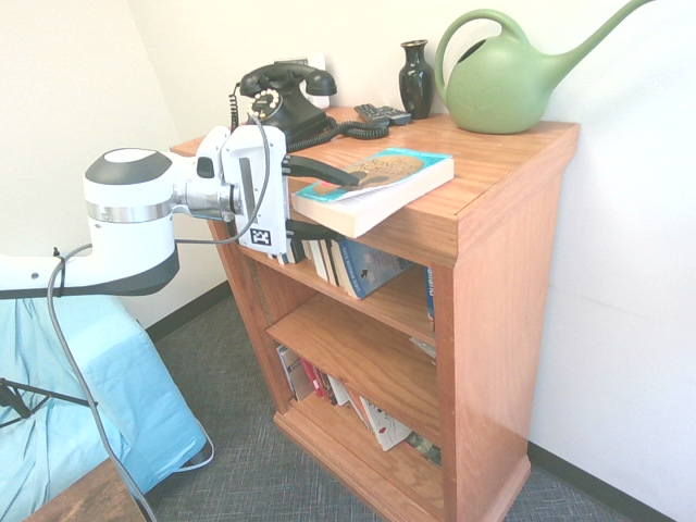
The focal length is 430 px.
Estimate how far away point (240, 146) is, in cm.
52.1
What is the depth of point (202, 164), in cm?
53.8
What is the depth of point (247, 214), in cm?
61.0
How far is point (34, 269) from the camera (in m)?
0.484
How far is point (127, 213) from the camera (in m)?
0.494
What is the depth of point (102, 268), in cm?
51.8
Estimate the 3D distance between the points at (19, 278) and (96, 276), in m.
0.074
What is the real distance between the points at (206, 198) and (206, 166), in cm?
4.5
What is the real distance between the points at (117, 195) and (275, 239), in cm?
21.8
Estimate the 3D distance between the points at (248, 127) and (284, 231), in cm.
15.4
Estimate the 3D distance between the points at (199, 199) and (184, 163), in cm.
5.5
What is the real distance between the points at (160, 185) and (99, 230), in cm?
8.8
